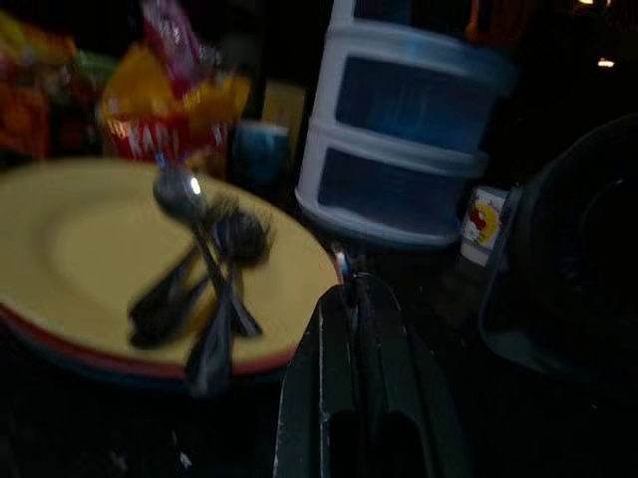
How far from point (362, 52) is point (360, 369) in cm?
45.2

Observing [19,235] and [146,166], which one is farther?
[146,166]

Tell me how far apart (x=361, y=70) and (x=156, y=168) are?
0.272 meters

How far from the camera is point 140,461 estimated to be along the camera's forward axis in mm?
160

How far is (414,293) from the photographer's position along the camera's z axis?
38.8cm

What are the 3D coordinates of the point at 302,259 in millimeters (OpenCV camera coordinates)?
(-12, 22, 313)

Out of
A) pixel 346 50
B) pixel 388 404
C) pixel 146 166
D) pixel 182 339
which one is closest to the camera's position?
pixel 388 404

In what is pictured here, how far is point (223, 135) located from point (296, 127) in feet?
0.819

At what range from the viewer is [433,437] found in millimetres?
62

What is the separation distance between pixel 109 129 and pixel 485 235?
447 millimetres

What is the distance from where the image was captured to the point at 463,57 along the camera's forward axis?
0.446 m

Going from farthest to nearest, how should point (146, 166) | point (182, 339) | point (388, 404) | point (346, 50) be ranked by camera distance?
point (346, 50)
point (146, 166)
point (182, 339)
point (388, 404)

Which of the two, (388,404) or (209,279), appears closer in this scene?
(388,404)

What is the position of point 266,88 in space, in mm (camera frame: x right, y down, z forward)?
(-91, -253, 719)

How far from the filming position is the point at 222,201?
1.118 feet

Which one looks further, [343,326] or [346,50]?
[346,50]

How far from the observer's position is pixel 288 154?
2.317 ft

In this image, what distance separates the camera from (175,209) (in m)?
0.313

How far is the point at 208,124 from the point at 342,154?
0.540ft

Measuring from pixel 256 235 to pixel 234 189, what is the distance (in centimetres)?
6.9

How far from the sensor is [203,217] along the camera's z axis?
31.5 cm

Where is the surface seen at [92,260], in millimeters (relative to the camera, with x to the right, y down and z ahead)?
(-134, 18, 240)

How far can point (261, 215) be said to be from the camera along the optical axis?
34.3cm
